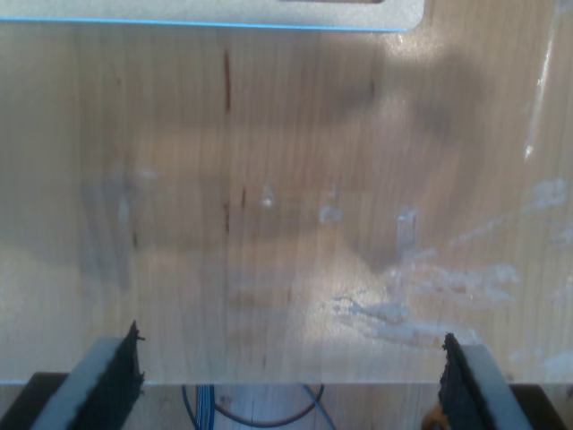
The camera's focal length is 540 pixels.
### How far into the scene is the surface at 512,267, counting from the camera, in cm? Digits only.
17.8

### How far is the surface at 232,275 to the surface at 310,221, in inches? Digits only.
1.2

